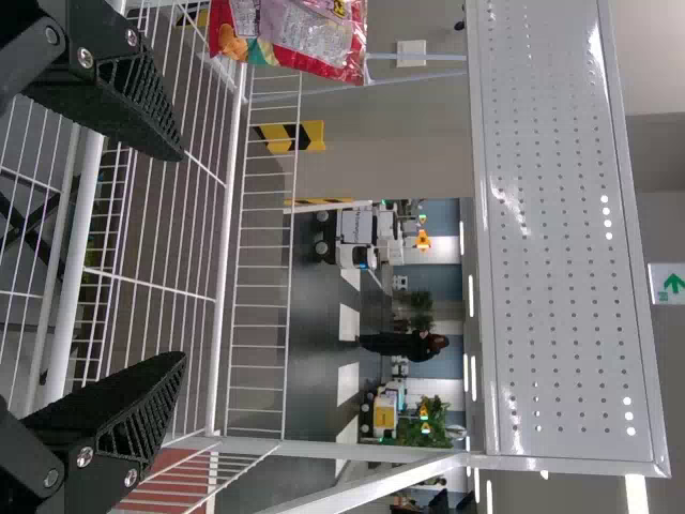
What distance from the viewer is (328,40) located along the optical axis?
579 millimetres

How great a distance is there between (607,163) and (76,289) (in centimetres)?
60.1

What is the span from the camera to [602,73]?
56.1 cm

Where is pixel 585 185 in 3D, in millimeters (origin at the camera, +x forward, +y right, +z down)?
(531, 303, -87)

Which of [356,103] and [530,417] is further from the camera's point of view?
[356,103]

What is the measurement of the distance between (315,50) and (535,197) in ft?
1.159

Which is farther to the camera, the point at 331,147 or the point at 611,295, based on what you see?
the point at 331,147

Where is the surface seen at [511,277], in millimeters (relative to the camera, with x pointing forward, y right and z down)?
(518, 201, 29)

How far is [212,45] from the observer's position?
547 mm

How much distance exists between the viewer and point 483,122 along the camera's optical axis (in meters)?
0.566

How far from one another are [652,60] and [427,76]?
32.90 inches

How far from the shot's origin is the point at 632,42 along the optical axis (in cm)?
157.6

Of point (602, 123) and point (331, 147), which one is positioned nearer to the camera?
point (602, 123)

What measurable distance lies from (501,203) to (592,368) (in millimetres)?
223

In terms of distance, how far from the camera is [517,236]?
528mm

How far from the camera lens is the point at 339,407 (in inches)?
250.18

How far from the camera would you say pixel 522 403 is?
48.5 centimetres

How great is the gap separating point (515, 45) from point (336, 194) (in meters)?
1.822

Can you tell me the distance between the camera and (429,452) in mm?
518

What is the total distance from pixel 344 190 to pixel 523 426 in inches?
76.10

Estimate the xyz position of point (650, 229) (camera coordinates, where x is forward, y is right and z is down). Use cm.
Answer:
(227.5, 164.9, -13.5)
